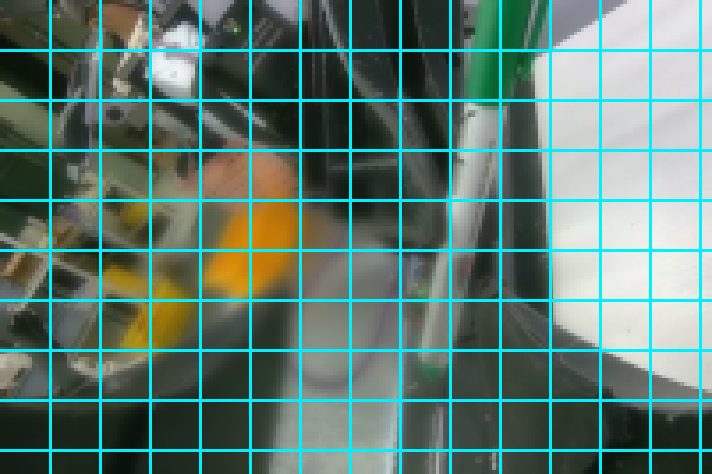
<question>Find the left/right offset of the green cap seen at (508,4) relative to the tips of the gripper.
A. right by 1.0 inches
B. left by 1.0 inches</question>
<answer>A.</answer>
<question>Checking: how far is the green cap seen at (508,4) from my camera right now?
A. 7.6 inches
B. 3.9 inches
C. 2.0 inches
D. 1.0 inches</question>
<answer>B.</answer>
